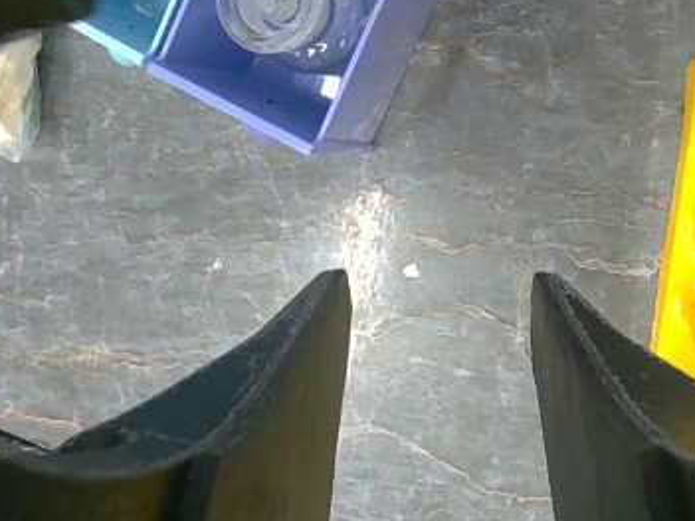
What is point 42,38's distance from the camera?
40.5 centimetres

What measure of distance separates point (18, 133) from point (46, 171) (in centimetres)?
3.7

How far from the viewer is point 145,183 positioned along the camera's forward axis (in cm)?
40.1

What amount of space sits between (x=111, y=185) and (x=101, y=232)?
25 mm

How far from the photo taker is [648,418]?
0.078 m

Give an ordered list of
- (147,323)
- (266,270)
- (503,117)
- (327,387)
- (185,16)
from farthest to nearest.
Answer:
(147,323)
(266,270)
(503,117)
(185,16)
(327,387)

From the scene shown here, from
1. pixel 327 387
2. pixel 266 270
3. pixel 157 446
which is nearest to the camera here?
pixel 157 446

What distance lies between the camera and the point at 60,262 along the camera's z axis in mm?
425

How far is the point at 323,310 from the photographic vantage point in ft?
0.406

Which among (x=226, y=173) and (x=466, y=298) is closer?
(x=466, y=298)

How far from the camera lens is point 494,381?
0.348 meters

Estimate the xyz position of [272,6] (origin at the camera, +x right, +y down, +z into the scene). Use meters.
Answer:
(-0.026, -0.088, 0.265)

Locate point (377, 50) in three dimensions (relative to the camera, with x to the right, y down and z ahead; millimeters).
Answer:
(11, -81, 293)

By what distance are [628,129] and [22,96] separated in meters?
0.289

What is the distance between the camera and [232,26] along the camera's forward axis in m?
0.271

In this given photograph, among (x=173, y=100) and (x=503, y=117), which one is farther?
(x=173, y=100)

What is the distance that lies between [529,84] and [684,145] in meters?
0.071

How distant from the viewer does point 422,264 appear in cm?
35.4

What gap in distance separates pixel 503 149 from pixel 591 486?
25.9cm

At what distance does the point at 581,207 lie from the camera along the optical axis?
324 mm

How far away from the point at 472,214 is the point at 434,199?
0.019 meters

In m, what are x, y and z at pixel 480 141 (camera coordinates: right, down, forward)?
(0.059, -0.053, 0.337)

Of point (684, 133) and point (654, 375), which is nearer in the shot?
point (654, 375)
